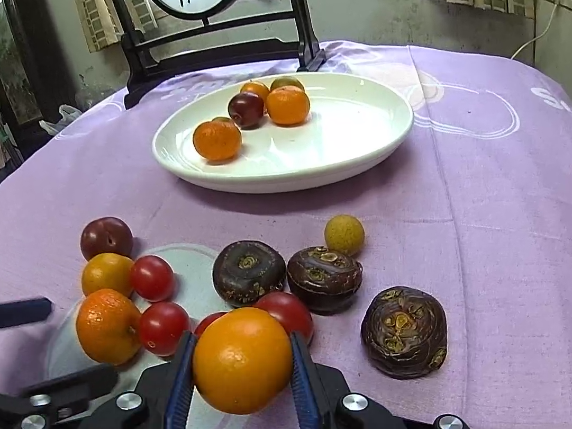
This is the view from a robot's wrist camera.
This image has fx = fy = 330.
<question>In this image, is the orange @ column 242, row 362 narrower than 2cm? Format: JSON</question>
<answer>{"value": false}</answer>
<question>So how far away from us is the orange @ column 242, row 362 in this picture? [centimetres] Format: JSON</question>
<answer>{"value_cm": 9.6}</answer>
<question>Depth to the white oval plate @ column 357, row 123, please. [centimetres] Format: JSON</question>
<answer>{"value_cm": 30.1}</answer>
